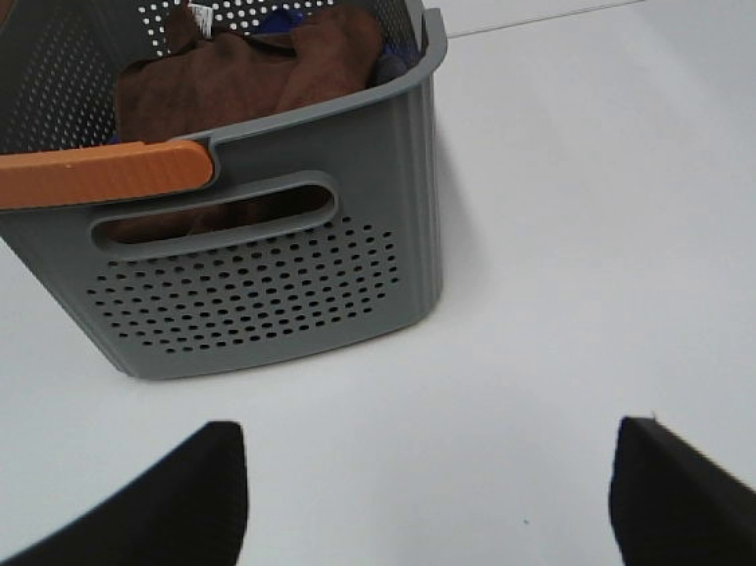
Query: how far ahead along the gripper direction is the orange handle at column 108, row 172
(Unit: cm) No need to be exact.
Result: That'd be 19 cm.
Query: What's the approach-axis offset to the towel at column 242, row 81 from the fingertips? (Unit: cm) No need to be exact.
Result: It's 38 cm.
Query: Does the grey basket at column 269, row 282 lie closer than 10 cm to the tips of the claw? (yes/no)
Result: No.
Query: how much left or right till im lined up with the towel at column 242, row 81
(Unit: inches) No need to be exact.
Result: Around 5 in to the left.
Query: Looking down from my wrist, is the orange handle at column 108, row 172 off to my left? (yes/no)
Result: Yes.
